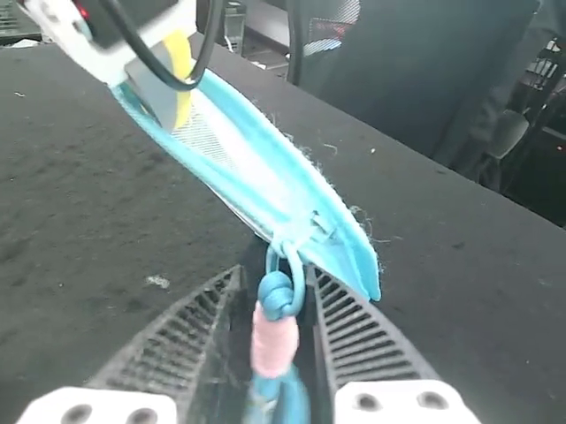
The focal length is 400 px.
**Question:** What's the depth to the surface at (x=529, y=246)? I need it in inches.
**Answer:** 14.4 in

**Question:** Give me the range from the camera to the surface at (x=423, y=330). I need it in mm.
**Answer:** 284 mm

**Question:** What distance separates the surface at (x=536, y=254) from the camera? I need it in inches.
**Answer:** 14.2 in

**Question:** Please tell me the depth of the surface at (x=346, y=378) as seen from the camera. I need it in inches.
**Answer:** 3.4 in

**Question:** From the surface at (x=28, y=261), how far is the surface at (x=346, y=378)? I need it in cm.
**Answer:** 27.4 cm

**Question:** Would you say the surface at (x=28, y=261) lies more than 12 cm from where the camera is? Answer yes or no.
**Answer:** yes

